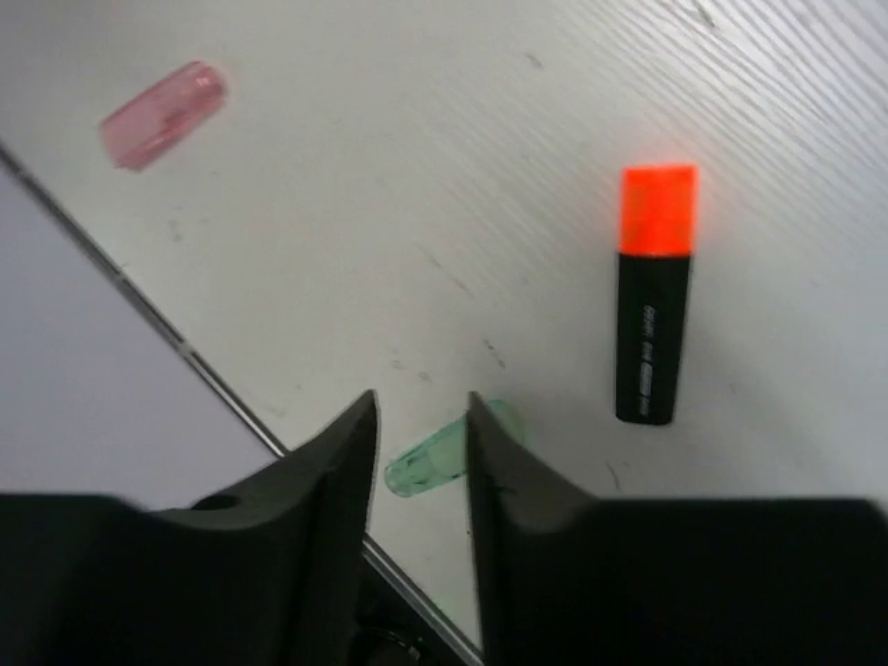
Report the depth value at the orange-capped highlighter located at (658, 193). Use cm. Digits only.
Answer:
19.9
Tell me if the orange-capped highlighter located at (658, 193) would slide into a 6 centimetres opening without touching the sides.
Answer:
Yes
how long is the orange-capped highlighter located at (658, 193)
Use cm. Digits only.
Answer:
10.3
